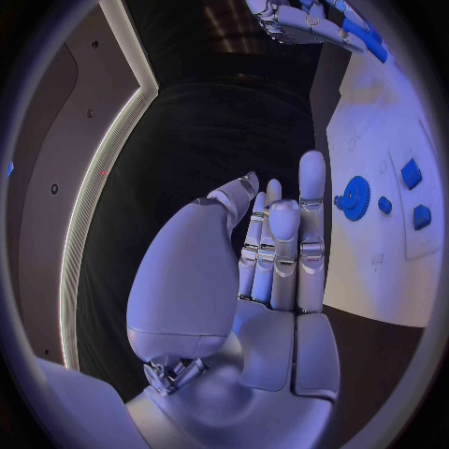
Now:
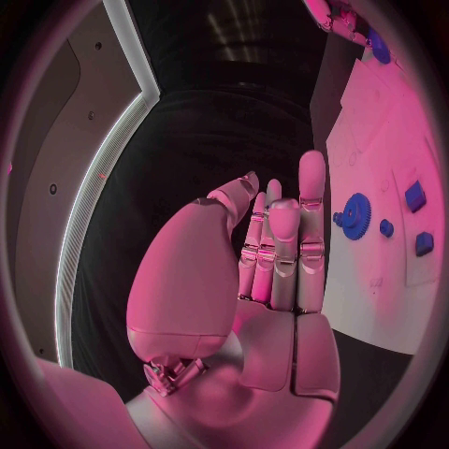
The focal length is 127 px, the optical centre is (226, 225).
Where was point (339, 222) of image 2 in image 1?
[339, 205]
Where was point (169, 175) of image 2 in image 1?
[170, 168]
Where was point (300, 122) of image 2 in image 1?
[300, 112]
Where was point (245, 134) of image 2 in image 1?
[245, 125]
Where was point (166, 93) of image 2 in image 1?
[164, 87]
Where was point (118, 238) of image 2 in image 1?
[120, 234]
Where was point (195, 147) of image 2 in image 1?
[195, 139]
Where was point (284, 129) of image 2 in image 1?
[284, 119]
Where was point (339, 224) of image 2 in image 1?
[339, 206]
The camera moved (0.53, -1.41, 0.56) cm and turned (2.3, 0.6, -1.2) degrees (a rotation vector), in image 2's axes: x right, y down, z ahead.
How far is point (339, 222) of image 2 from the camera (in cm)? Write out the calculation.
Same point in image 1: (339, 205)
Lens distortion: too large to triangulate
Depth by eye: about 17.4 cm
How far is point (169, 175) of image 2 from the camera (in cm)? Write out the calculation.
Same point in image 1: (170, 168)
Lens distortion: too large to triangulate
Depth by eye: about 75.9 cm
